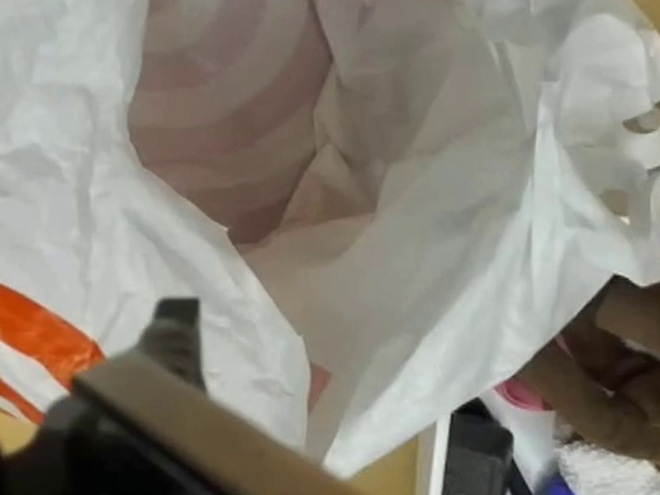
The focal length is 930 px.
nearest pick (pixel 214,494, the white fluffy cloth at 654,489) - pixel 214,494
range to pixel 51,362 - 33.5 centimeters
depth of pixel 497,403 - 59.4 centimeters
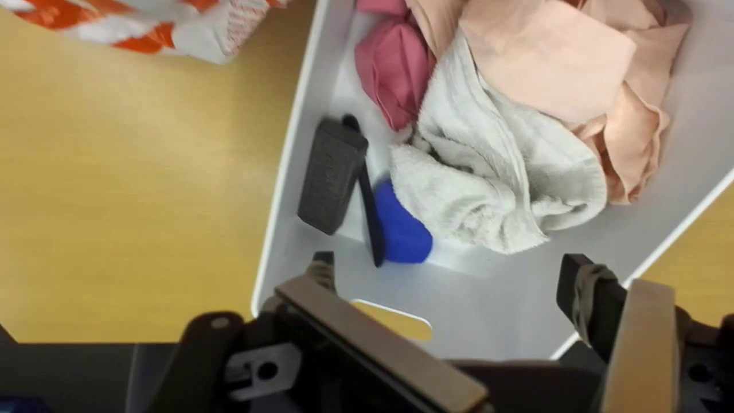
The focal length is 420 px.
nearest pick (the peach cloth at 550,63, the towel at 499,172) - the peach cloth
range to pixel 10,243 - 63.2 centimeters
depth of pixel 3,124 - 51.0 centimeters
